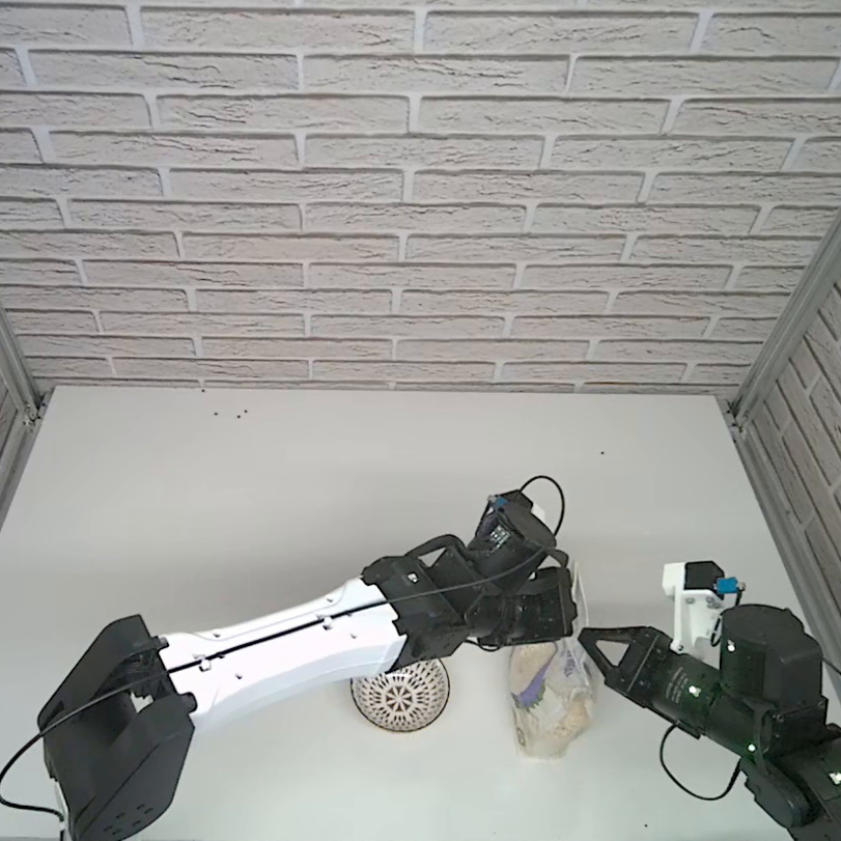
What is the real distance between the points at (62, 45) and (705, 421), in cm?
106.1
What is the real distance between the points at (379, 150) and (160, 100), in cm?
26.8
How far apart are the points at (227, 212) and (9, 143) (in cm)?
27.5
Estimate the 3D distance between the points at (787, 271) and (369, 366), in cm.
62.1
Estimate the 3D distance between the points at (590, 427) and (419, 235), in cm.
43.3
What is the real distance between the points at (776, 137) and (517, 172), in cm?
31.4
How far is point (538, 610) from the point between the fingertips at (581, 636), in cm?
10.5
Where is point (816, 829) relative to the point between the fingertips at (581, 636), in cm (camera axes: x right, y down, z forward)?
8.8, 8.1, -24.3
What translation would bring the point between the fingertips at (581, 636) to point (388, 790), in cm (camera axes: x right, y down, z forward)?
-19.1, 19.7, 9.6
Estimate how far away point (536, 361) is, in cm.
120.1
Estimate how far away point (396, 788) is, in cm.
86.5
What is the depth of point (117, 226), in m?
1.017
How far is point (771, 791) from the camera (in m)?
0.541
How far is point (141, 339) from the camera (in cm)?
116.7
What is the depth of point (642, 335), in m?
1.163
